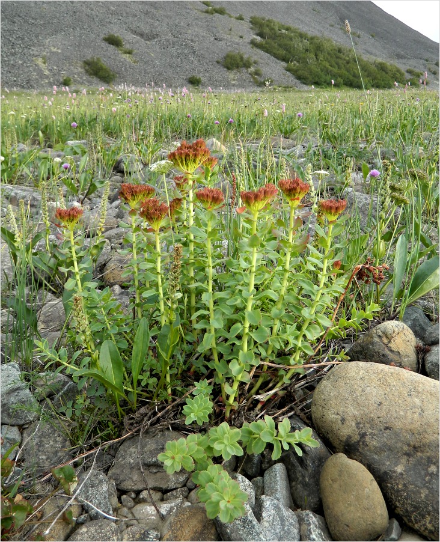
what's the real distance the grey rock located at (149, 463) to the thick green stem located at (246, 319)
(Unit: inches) approx. 8.2in
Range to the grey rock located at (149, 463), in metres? approx. 0.608m
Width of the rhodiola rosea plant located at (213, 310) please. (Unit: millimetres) approx. 349mm
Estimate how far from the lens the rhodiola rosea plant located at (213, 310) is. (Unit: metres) approx. 0.603m
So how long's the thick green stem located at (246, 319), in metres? approx. 0.234m
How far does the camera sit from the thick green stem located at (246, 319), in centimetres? approx. 57.1cm
